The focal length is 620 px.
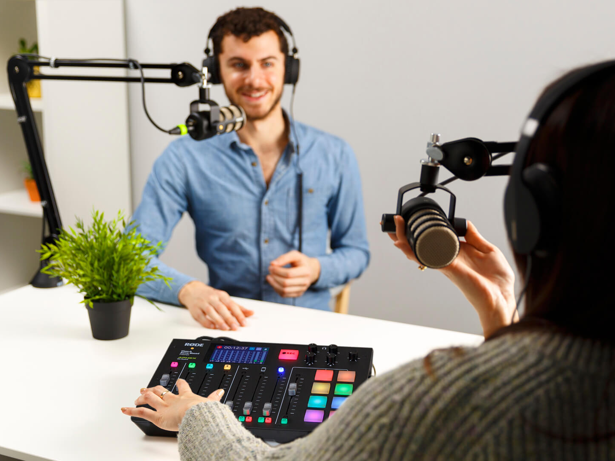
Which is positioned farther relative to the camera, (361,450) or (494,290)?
(494,290)

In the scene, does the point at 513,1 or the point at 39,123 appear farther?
the point at 39,123

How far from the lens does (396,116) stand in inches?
98.5

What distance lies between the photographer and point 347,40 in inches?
98.8

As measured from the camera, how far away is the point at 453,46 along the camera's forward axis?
7.75 ft

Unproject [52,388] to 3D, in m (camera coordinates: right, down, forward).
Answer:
(-0.47, 0.29, 1.18)

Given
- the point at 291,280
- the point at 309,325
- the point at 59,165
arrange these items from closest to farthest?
the point at 309,325
the point at 291,280
the point at 59,165

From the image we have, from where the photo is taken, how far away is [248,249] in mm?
2022

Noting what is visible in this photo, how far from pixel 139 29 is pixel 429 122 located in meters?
1.36

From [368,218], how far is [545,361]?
2131mm

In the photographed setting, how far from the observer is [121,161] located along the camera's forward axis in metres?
2.87

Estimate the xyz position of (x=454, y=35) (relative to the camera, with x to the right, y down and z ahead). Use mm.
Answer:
(565, -753, 2355)

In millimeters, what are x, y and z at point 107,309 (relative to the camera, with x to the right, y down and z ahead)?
(-425, 168, 1353)

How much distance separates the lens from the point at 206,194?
2018mm

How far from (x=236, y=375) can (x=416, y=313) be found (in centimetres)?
164

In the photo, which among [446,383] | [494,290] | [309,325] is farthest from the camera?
[309,325]

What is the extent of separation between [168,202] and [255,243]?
0.99 feet

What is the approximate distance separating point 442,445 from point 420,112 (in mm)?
2072

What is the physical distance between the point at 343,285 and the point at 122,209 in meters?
1.32

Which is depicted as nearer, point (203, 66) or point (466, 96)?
point (203, 66)

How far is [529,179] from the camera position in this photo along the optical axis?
53 cm

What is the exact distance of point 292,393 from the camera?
3.41ft

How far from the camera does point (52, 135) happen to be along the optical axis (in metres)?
2.55
